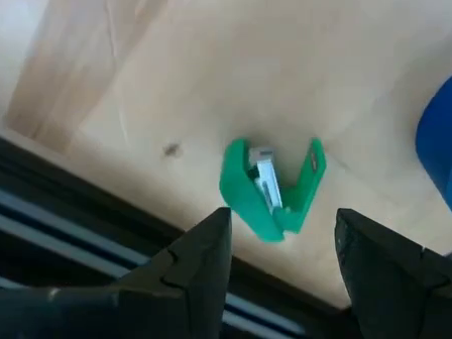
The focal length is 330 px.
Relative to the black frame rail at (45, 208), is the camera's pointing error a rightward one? yes
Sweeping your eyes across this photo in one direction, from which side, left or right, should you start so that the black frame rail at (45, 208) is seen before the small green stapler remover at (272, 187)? left
